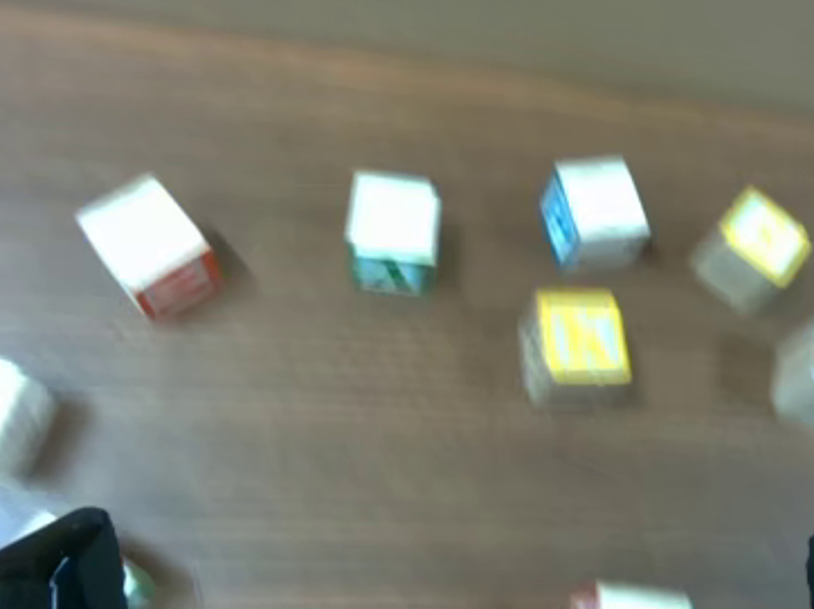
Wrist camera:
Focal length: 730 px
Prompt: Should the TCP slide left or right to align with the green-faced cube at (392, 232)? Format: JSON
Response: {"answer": "left"}

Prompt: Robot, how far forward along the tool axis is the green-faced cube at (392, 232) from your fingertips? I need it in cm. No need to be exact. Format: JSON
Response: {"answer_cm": 18}

